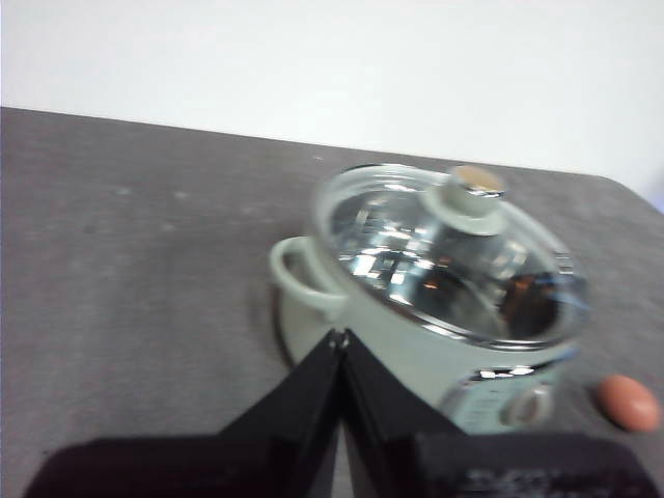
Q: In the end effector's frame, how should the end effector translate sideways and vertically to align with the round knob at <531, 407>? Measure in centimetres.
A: To line the gripper up with the round knob at <531, 407> in its own frame, it should move 13.2 centimetres to the right and 14.3 centimetres down.
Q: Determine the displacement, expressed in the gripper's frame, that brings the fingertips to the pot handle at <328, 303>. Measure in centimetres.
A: The hand-frame displacement from the fingertips to the pot handle at <328, 303> is 0.8 centimetres to the left, 7.4 centimetres down and 17.0 centimetres forward.
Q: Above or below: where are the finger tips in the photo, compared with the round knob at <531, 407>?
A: The finger tips appear above the round knob at <531, 407> in the photo.
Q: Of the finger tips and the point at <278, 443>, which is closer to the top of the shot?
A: The finger tips are nearer the top of the shot than the point at <278, 443>.
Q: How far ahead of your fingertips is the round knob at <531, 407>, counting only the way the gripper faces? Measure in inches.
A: The approach-axis offset between the TCP and the round knob at <531, 407> is 6.0 inches.
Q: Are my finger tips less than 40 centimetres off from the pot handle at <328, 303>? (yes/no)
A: yes
